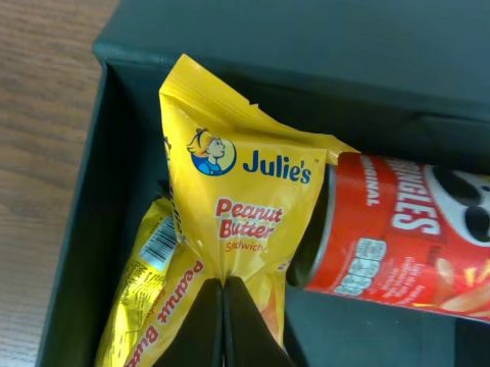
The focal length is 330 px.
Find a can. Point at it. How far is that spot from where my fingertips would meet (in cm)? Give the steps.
Where the fingertips would meet: at (217, 303), depth ~ 9.5 cm
Can: at (424, 241), depth ~ 12.2 cm
Forward = object depth - fingertip depth = 12.2 - 9.5 = 2.7 cm
Right of the fingertips ~ 7.6 cm
Down from the fingertips ~ -1.3 cm
Straight-line distance = sqrt(forward**2 + right**2 + down**2) = sqrt(2.7**2 + 7.6**2 + (-1.3)**2) = 8.2 cm
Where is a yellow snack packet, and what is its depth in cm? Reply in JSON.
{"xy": [247, 163], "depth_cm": 9.7}
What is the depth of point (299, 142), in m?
0.11
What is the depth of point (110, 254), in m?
0.16
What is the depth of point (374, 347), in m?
0.18
